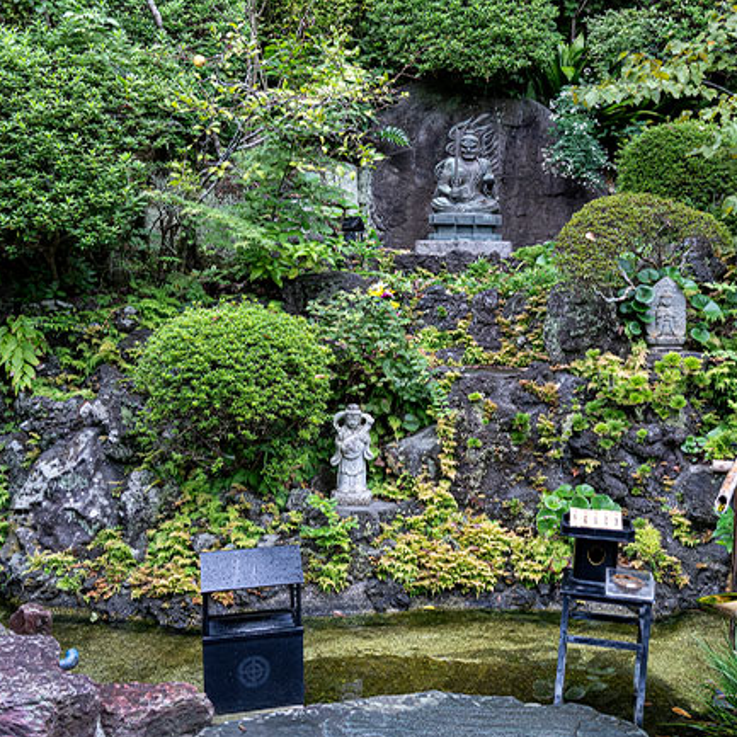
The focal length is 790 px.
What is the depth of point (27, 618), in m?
4.43
